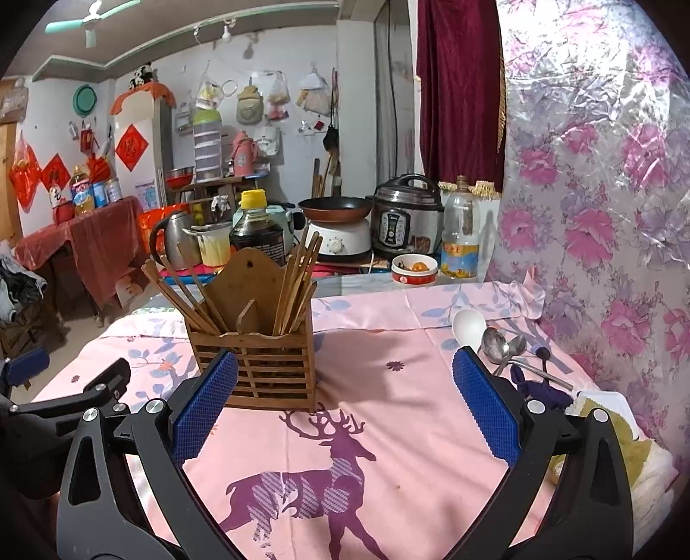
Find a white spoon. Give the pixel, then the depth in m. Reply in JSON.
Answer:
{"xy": [467, 325], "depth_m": 0.437}

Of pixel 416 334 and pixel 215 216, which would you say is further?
pixel 215 216

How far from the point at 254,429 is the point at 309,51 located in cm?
263.9

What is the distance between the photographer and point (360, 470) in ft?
0.710

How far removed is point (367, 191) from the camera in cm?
218.7

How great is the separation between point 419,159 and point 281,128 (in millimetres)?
1484

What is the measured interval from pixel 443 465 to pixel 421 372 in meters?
0.162

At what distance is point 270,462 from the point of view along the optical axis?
0.224m

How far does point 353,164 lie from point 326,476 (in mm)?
2194

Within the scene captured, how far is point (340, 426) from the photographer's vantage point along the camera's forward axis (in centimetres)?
27.7

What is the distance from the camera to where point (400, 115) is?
1.958m

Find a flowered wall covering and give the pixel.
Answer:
(604, 194)

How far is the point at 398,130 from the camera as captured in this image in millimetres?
2004

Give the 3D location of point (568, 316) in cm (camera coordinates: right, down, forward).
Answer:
(45.9, 8.6, 40.0)

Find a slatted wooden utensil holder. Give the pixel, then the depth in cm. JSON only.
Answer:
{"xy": [268, 366], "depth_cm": 28.2}

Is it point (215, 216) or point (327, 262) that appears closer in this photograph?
point (327, 262)

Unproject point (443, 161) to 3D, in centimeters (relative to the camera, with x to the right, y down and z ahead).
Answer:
(36.6, -42.6, 88.1)

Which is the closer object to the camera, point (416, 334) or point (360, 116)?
point (416, 334)

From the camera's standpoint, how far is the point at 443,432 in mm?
253

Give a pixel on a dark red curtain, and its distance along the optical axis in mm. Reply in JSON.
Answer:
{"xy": [456, 86], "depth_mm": 678}

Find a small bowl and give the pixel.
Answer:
(413,269)

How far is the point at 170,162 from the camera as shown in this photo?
1.936 meters
